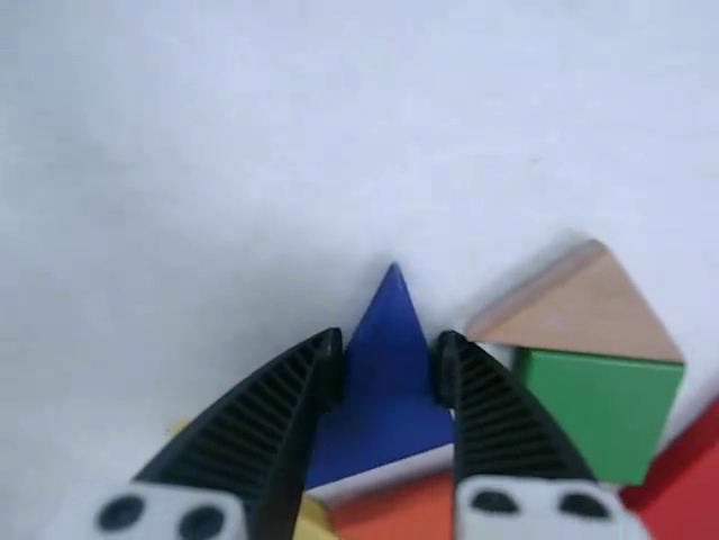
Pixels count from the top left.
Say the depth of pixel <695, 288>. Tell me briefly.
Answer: I'd estimate 4.3 in.
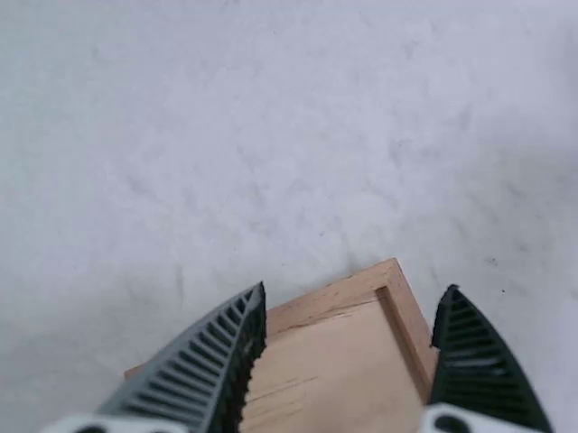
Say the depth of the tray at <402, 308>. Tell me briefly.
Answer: I'd estimate 7.1 in.
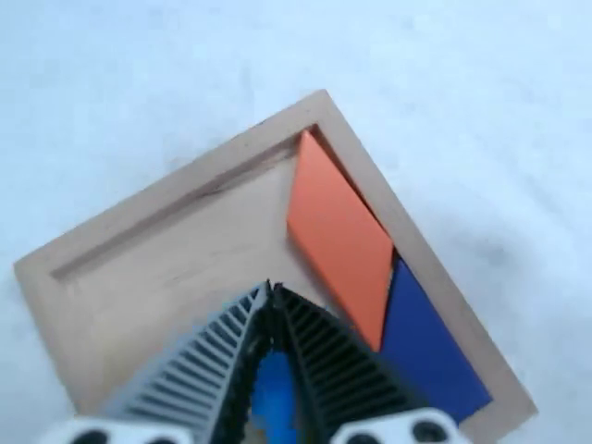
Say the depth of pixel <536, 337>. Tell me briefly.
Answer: I'd estimate 5.3 in.
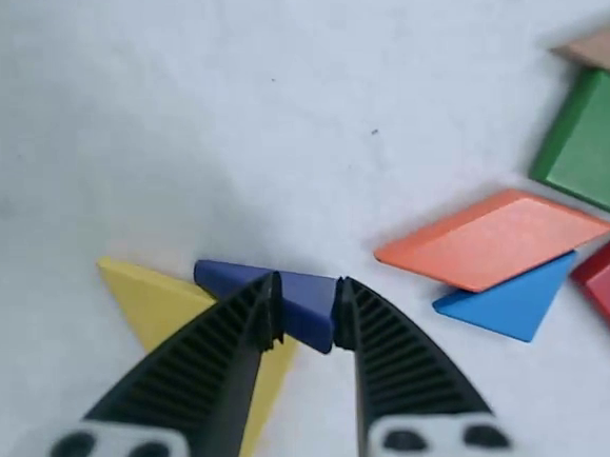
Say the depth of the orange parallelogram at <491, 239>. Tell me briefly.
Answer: I'd estimate 6.3 in.
